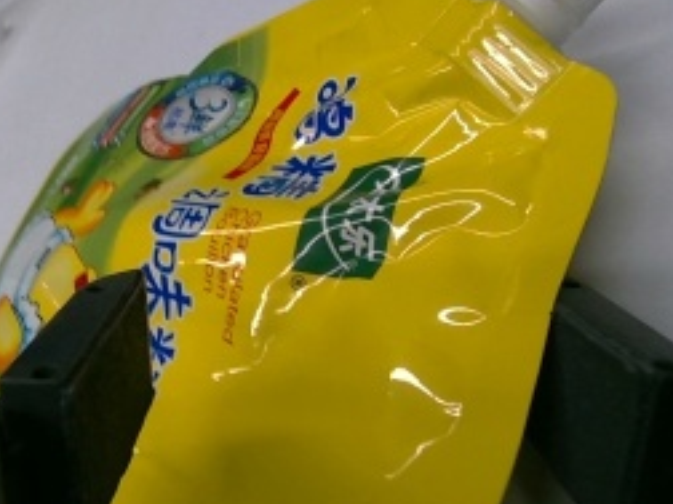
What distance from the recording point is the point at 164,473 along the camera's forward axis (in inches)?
3.76

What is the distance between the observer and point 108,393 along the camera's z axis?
76 mm

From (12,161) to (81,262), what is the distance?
0.606 feet

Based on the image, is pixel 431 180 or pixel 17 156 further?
pixel 17 156

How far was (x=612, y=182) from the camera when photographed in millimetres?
135

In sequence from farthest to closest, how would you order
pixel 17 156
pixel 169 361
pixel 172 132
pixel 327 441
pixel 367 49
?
pixel 17 156 → pixel 172 132 → pixel 367 49 → pixel 169 361 → pixel 327 441

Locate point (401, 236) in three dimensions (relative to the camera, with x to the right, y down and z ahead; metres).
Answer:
(0.012, -0.003, 0.114)

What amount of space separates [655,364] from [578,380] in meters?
0.01

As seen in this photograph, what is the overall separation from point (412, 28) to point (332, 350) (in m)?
0.08

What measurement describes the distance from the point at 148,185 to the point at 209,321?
0.05 meters

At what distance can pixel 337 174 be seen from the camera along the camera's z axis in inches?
5.16

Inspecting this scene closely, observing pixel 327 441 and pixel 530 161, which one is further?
pixel 530 161

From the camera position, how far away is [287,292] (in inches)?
4.62

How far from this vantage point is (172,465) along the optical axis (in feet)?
0.31

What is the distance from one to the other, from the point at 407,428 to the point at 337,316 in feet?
0.10

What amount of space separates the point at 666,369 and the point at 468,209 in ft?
0.17

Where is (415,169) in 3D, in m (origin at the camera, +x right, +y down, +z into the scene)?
(0.016, -0.017, 0.122)

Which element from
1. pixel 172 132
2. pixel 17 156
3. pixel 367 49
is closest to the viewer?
pixel 367 49

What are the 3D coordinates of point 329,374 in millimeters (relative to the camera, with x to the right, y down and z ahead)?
(-1, 22, 102)

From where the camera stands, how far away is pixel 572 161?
11.2 cm

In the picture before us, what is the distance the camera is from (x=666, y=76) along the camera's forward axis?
0.472ft

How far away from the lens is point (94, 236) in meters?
0.15
